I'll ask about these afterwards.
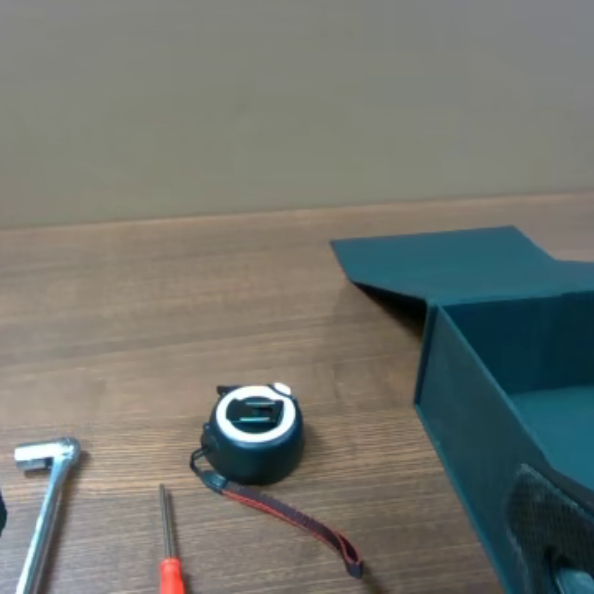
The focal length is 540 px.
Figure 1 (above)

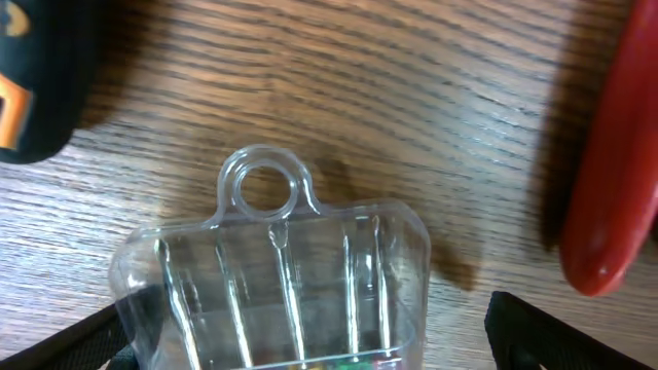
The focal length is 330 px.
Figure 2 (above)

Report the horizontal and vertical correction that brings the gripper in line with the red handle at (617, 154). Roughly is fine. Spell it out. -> seven centimetres to the right, five centimetres up
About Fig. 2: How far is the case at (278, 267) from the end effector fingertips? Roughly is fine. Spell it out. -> two centimetres
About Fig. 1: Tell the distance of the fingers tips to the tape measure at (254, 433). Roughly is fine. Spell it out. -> twenty centimetres
